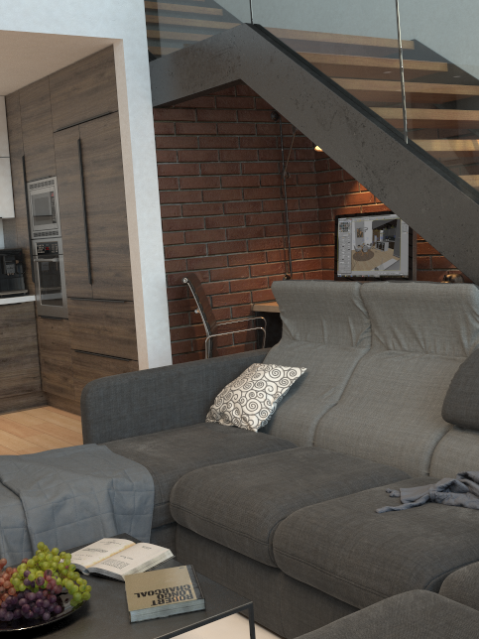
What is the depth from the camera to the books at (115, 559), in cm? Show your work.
Edges: (71, 561), (172, 553)
Physical size across the view ≈ 28.2 cm
Size in the image = √((172 - 71)² + (561 - 553)²) = 101 px
Focal length ≈ 880 px
Depth = focal length · physical size / size in the image = 880 · 28.2 / 101 = 245.7 cm
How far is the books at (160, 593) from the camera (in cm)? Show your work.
Edges: (126, 599), (199, 586)
Physical size across the view ≈ 18.4 cm
Size in the image = √((199 - 126)² + (599 - 586)²) = 74 px
Depth = focal length · physical size / size in the image = 880 · 18.4 / 74 = 218.8 cm
